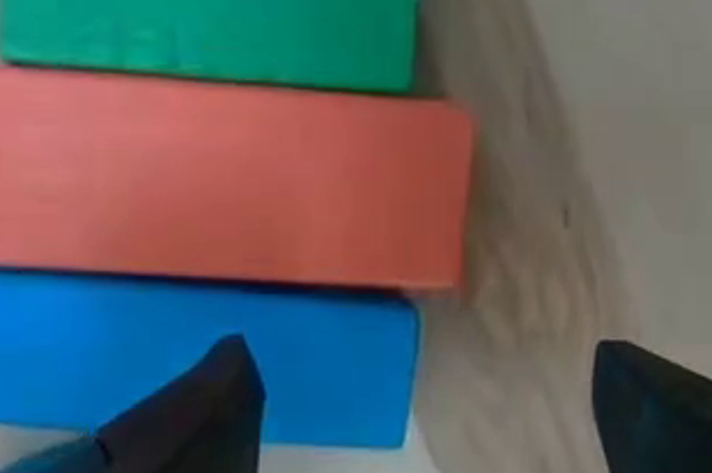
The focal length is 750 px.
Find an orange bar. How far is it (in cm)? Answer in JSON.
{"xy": [53, 171], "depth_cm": 10.8}
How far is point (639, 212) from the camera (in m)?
0.136
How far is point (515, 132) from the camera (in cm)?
13.0
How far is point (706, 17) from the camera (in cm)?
13.1
